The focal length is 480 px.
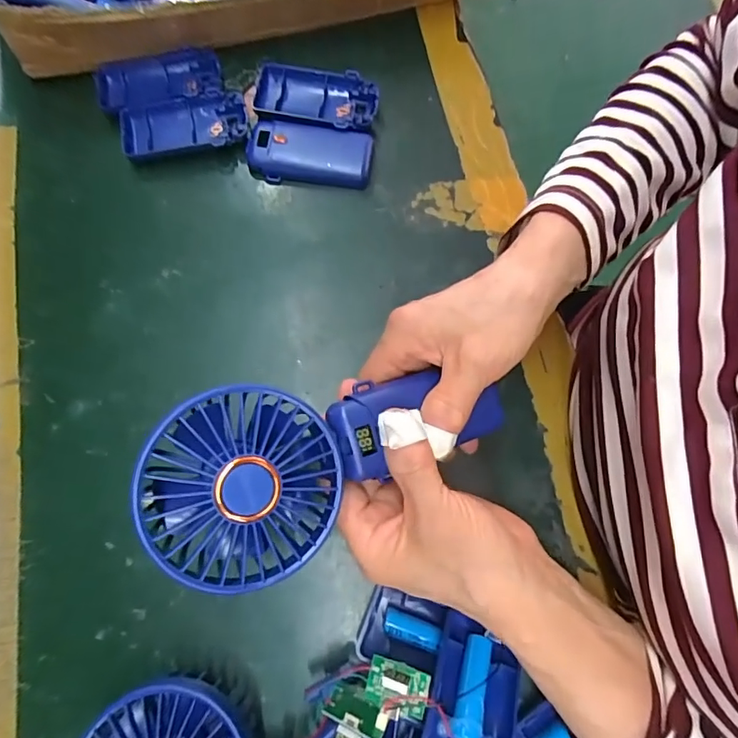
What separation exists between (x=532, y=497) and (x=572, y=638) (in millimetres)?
100

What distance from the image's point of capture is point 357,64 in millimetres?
408

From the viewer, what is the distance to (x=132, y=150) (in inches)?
14.64

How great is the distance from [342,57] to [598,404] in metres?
0.342

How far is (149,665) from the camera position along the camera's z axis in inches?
10.93

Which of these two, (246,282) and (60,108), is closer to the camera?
(246,282)

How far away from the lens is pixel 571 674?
0.685 feet

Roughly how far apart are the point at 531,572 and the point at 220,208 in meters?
0.314

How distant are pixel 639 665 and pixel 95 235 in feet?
1.391

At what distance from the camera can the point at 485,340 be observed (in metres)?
0.224

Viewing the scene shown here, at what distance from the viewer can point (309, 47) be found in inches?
15.98

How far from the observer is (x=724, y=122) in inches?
10.72

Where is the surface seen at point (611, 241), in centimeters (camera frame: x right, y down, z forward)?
(13.5, -7.1, 26.9)

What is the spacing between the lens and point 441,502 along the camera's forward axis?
20.7cm

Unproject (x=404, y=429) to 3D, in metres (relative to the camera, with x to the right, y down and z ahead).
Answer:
(0.016, 0.028, 0.222)

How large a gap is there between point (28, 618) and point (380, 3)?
0.512 metres

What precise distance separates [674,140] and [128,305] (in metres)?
0.360

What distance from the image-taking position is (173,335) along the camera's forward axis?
0.335m

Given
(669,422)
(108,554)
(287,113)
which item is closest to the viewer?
(669,422)

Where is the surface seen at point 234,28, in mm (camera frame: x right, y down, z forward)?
(-107, -272, 384)

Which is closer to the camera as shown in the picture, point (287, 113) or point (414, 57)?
point (287, 113)

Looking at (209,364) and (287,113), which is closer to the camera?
(209,364)

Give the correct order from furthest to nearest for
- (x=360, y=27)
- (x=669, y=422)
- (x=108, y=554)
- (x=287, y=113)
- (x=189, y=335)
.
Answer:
(x=360, y=27) > (x=287, y=113) > (x=189, y=335) > (x=108, y=554) > (x=669, y=422)
